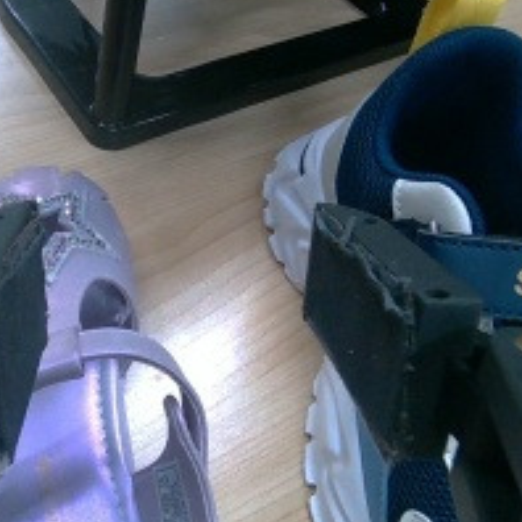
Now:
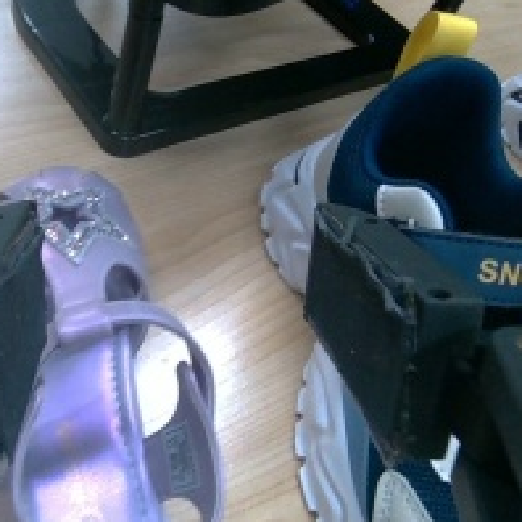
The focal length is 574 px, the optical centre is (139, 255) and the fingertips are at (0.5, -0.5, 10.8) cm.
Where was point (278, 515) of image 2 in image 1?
out of view
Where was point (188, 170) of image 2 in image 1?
[183, 161]
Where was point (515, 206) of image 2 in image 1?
out of view
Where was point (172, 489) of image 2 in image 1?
out of view
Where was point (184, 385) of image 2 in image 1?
[172, 423]
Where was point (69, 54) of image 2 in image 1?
[53, 37]
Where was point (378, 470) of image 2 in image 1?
[398, 508]
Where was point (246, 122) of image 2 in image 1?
[246, 106]
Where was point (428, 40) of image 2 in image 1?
[449, 8]
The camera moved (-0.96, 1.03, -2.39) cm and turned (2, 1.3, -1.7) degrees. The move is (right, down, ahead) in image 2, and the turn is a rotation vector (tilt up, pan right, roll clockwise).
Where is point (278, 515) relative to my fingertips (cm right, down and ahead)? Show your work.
Match in image 1: out of view, so can't triangulate
Depth by eye ≈ 20.6 cm
Right of the camera = (x − centre x) × depth ÷ focal length = (278 − 139) × 20.6 ÷ 574 = 5.0 cm
Down from the camera = (y − centre y) × depth ÷ focal length = (515 − 255) × 20.6 ÷ 574 = 9.3 cm
Offset = (right, down, depth) − fingertips = (5.0, 9.3, 20.6) − (0.5, -0.5, 10.8) = (4.5, 9.8, 9.8) cm
Between the fingers? no
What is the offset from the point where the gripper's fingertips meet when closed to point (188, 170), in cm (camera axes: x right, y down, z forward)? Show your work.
Match in image 1: (183, 161)
Lens distortion: small
With the camera's turn undone = (183, 161) rotated by (-2, -1.3, 1.7) degrees = (172, 183)
Disparity in x = 172 − 188 = -16 px
Pixels from centre = 172 − 139 = 33 px
Depth = (focal length × move right − pixels from centre × move ahead) ÷ disparity = (574 × (-0.96) − 33 × (-2.39)) ÷ (-16) = (-551.04 − (-78.87)) ÷ (-16) = -472.17 ÷ (-16) = 29.5 cm
Right of the camera = (x − centre x) × depth ÷ focal length = (188 − 139) × 29.5 ÷ 574 = 2.5 cm
Down from the camera = (y − centre y) × depth ÷ focal length = (170 − 255) × 29.5 ÷ 574 = -4.4 cm
Offset = (right, down, depth) − fingertips = (2.5, -4.4, 29.5) − (0.5, -0.5, 10.8) = (2.0, -3.9, 18.7) cm
Between the fingers? no
